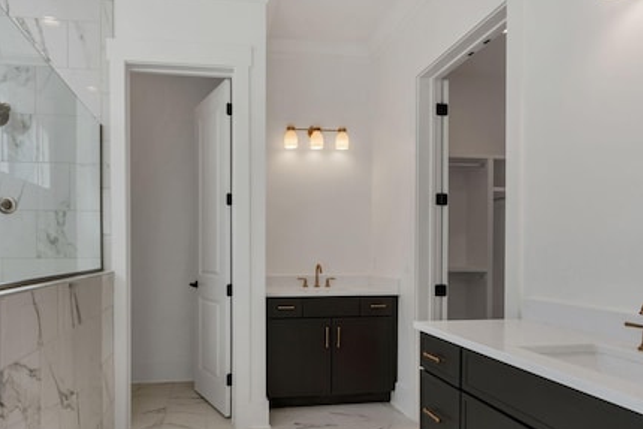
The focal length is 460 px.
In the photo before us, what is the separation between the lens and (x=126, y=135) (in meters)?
2.76

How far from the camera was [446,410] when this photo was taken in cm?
168

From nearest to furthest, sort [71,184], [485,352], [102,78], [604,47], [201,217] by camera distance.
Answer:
[485,352] < [604,47] < [71,184] < [102,78] < [201,217]

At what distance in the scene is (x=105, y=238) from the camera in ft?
8.70

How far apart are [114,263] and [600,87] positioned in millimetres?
2501

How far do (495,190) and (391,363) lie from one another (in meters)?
1.79

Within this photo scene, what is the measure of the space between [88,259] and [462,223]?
3083 mm

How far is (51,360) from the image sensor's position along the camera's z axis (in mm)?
1630

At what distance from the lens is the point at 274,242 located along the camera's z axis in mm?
3645

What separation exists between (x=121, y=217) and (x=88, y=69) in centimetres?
92

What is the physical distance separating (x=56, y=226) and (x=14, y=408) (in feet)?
3.21

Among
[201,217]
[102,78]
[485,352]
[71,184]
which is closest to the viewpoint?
[485,352]

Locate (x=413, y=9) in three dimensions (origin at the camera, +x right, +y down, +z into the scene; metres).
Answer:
(0.57, -1.31, 3.17)

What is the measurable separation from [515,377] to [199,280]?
248cm

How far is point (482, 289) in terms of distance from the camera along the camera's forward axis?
13.4 ft

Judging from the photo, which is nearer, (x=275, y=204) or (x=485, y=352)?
(x=485, y=352)

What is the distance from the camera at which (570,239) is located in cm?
184

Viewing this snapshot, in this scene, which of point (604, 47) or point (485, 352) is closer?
point (485, 352)

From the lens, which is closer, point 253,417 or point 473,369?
point 473,369

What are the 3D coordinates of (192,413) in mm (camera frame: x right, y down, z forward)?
(-897, 1375, 2989)

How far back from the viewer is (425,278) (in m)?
3.04

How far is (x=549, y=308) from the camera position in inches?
74.3

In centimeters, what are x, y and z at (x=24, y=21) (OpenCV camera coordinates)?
(-177, -114, 266)
